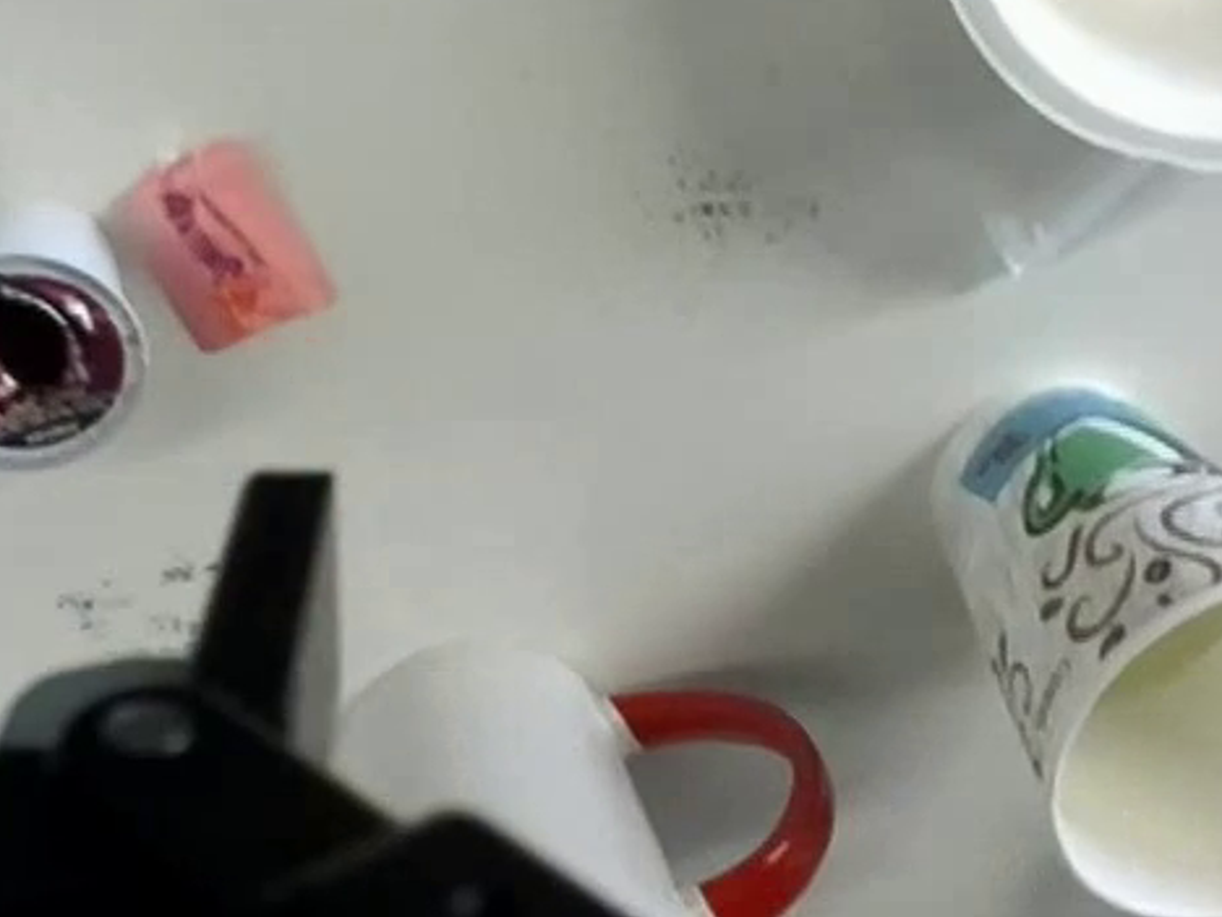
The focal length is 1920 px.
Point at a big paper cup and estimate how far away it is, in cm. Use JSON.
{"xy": [1163, 602], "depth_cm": 38.0}
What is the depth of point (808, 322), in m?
0.456
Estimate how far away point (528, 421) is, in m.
0.458
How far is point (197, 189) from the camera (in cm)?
40.9
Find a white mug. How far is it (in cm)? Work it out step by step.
Pixel: (479, 732)
Edge pixels: (393, 671), (815, 866)
Span in the image = sqrt((815 - 393)^2 + (866 - 671)^2) = 465 px
Real span ≈ 11.5 cm
Distance = focal length * real span / span in the image = 1920 * 11.5 / 465 = 47.5 cm
